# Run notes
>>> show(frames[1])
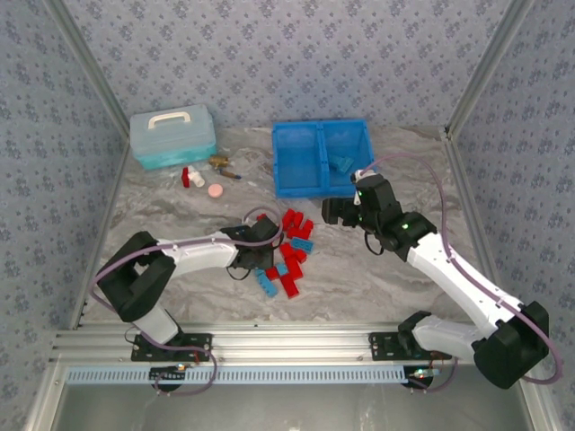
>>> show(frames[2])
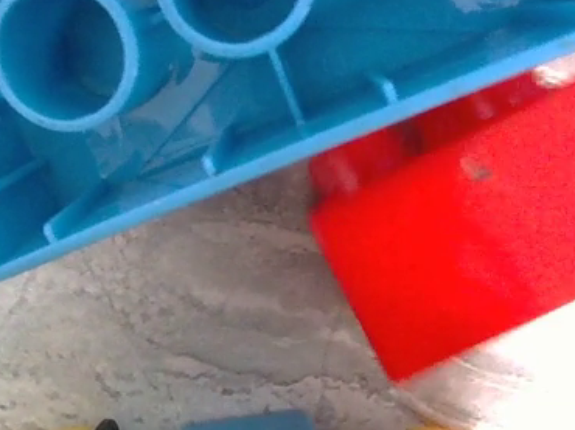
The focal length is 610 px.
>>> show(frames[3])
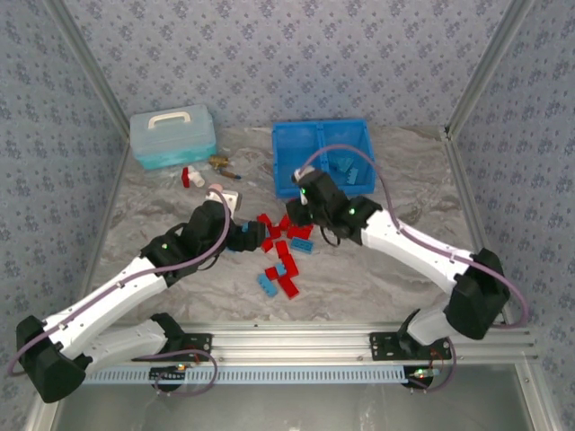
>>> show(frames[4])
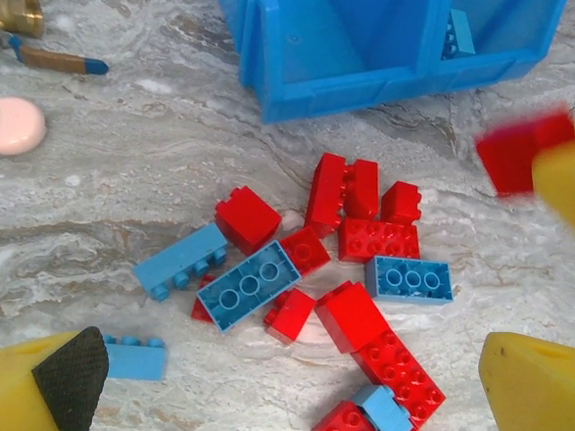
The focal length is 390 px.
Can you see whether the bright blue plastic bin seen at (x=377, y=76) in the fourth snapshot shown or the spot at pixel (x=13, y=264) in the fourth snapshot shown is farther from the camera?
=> The bright blue plastic bin seen at (x=377, y=76) in the fourth snapshot shown is deeper.
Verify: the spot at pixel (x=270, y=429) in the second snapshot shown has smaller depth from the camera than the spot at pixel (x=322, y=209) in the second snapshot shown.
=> No.
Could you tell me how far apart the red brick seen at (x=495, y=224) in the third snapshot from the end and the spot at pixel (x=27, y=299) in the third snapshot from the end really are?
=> About 0.07 metres, straight-line.
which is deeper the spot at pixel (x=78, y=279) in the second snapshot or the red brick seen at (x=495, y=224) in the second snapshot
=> Looks like the spot at pixel (x=78, y=279) in the second snapshot.
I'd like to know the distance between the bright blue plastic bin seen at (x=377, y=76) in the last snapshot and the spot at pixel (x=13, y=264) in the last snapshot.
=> ~0.32 metres
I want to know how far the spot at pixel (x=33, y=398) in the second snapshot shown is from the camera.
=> 0.09 metres from the camera.
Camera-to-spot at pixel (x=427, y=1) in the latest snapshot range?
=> It's roughly 0.31 metres from the lens.
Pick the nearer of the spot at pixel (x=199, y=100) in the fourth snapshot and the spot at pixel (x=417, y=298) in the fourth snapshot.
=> I'd say the spot at pixel (x=417, y=298) in the fourth snapshot.
